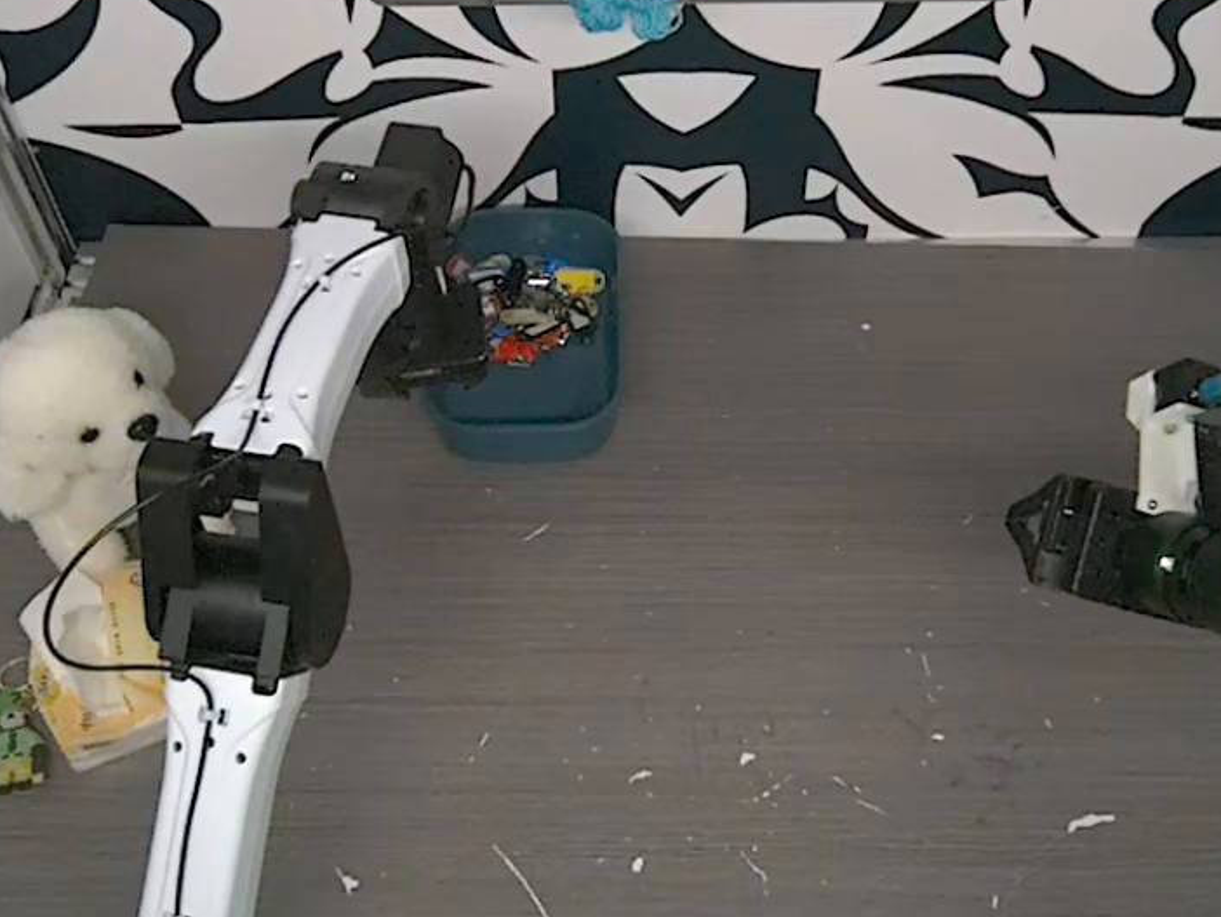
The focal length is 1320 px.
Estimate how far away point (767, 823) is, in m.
0.90
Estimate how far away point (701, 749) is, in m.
0.92
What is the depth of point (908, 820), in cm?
88.9
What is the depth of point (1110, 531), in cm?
73.8
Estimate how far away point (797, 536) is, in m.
1.04
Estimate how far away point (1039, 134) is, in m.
1.19
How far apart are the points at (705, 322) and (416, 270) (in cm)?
44.6
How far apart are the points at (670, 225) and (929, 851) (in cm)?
60.8
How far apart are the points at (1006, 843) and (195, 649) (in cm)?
55.4
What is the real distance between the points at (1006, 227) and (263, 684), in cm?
85.6
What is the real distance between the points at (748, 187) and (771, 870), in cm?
61.3
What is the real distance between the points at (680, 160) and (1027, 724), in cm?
56.4
